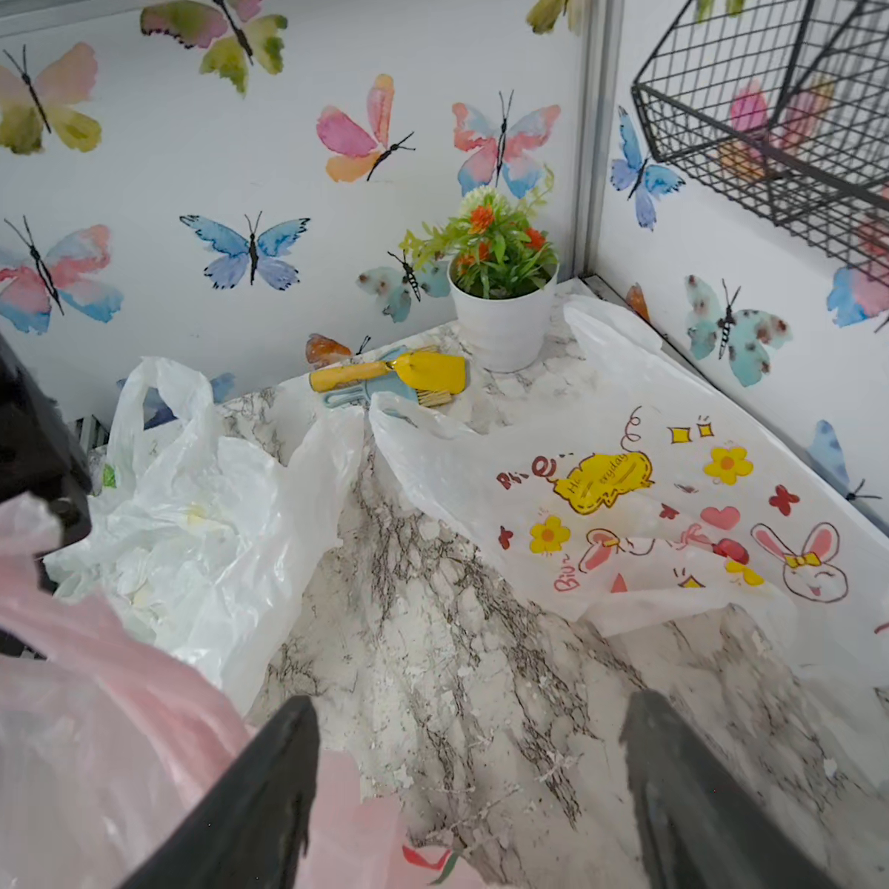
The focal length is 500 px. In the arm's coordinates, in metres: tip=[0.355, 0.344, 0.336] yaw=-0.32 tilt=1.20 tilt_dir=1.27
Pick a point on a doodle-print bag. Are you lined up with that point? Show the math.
Doodle-print bag: pixel (667, 523)
Where the gripper would land if lowered straight down: (493, 869)
Error right in the picture ≈ 0.148 m
Error up in the picture ≈ 0.195 m
Picture right, in the arm's axes = (cos(yaw), sin(yaw)) = (cos(-0.32), sin(-0.32)) = (0.949, -0.315)
Picture up, in the arm's axes = (-sin(yaw), cos(yaw)) = (0.315, 0.949)
Move = error right · picture right + error up · picture up = 0.148 · (0.949, -0.315) + 0.195 · (0.315, 0.949) = (0.202, 0.138) m
New position = tip + move = (0.355, 0.344) + (0.202, 0.138) = (0.557, 0.482) m
Length of the move = √(0.202² + 0.138²) = 0.245 m
Lined up (within 0.02 m)? 0.245 ≥ 0.02, so no
